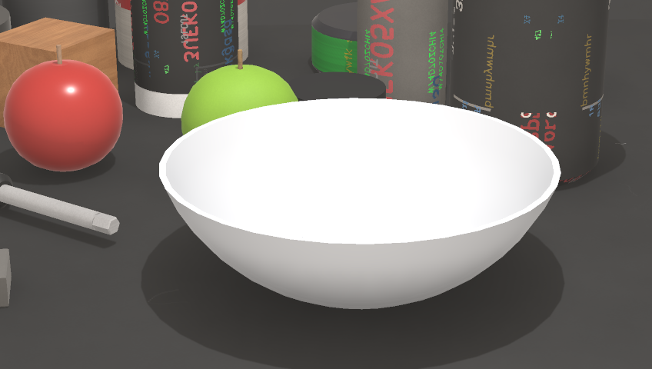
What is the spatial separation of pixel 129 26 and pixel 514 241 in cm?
40.9

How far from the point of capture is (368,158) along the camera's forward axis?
72.1cm

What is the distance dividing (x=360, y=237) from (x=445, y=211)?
0.044 m

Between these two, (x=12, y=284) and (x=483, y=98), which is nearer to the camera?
(x=12, y=284)

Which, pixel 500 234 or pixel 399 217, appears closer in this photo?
pixel 500 234

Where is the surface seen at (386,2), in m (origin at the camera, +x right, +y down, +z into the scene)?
(0.034, -0.103, 0.820)

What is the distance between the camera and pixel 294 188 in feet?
2.329

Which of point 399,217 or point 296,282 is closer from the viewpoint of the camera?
point 296,282

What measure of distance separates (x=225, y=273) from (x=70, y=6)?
32.6 cm

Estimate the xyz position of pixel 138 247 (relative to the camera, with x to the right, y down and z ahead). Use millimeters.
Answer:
(-90, 30, 688)

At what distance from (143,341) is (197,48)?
28.4 cm

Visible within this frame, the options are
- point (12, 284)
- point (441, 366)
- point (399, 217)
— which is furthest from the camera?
point (399, 217)

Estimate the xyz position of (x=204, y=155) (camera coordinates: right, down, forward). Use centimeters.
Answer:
(-5.8, -1.4, 68.4)

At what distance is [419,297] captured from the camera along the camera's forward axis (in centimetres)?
60.8

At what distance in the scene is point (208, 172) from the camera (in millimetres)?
682

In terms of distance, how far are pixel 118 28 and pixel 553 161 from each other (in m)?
0.400

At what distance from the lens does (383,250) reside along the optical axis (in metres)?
0.566

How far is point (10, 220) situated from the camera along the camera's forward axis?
71.8 centimetres

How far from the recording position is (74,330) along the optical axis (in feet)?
2.001

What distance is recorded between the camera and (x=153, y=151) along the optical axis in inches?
31.83

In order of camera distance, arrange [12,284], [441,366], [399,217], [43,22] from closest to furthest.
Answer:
[441,366], [12,284], [399,217], [43,22]

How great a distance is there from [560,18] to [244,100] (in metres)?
0.164

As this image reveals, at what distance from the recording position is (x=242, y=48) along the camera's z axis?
96.1cm
